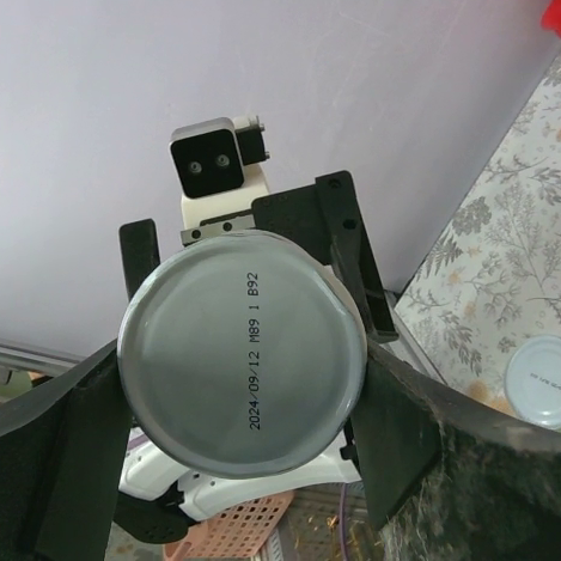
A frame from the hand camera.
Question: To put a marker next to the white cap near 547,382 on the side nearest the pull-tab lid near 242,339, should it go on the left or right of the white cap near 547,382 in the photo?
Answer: left

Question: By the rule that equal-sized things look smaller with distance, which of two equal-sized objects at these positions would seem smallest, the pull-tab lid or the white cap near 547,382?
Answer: the white cap

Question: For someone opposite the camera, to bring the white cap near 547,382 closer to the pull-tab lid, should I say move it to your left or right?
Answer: right

